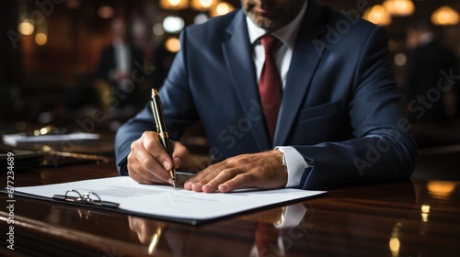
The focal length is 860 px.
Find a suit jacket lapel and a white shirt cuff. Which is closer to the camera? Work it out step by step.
Suit jacket lapel: at (244, 74), depth: about 166.2 cm
White shirt cuff: at (293, 164), depth: about 127.7 cm
Compare the depths: 127.7 < 166.2
Answer: white shirt cuff
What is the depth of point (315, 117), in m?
1.63
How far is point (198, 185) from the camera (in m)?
1.22
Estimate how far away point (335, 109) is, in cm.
162.9
